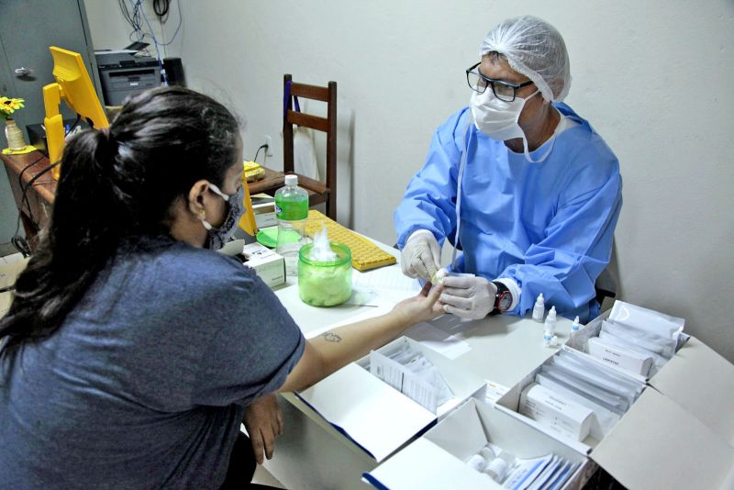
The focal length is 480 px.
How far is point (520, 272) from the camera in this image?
4.13 ft

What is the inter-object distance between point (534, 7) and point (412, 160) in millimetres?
839

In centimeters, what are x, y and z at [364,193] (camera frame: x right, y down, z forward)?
(-1, -29, 265)

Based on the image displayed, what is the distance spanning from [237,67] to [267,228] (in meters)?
1.96

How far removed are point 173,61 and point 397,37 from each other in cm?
208

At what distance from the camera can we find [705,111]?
1.44m

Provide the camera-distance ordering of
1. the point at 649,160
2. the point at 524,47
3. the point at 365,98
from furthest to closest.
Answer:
the point at 365,98 → the point at 649,160 → the point at 524,47

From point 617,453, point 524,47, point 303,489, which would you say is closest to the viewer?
point 617,453

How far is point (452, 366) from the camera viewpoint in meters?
0.92

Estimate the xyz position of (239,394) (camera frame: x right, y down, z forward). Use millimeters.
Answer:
(-197, 230, 739)

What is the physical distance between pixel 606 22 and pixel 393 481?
61.3 inches

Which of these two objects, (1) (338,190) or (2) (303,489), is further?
(1) (338,190)

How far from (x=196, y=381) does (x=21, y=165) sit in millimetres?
2102

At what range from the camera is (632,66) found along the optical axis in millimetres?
1529

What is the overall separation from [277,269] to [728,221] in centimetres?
138

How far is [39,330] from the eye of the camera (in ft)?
2.28

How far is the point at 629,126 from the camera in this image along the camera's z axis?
1588 mm

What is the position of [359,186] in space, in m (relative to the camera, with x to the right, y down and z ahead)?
(-0.04, -0.32, 2.67)

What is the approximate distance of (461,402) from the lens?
0.86 meters

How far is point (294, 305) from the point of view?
4.03 feet

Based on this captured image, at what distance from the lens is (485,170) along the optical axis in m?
1.44

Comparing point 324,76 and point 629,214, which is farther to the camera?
point 324,76

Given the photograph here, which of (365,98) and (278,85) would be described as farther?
(278,85)
